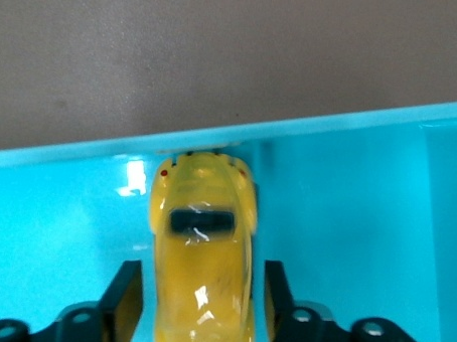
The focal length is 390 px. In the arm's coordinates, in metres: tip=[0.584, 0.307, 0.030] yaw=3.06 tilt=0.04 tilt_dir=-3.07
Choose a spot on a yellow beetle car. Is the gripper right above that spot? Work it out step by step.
Yellow beetle car: pixel (202, 265)
Where the gripper would land: (202, 280)
Error right in the image ≈ 0.002 m
Error up in the image ≈ 0.018 m
Image right, in the arm's axes = (cos(yaw), sin(yaw)) = (cos(3.06), sin(3.06)) = (-0.997, 0.082)
Image up, in the arm's axes = (-sin(yaw), cos(yaw)) = (-0.082, -0.997)
Move = error right * image right + error up * image up = 0.002 * (-0.997, 0.082) + 0.018 * (-0.082, -0.997) = (-0.003, -0.018) m
Goal = tip + move = (0.584, 0.307) + (-0.003, -0.018) = (0.581, 0.289) m
Distance to move = sqrt((-0.003)^2 + (-0.018)^2) = 0.018 m
Lined up (within 0.02 m)? 0.018 < 0.02, so yes
